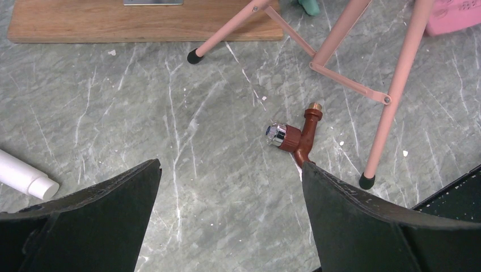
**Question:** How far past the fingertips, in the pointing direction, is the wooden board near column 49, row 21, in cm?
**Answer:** 30.9cm.

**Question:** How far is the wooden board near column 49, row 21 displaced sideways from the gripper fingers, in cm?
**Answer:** 30.5cm left.

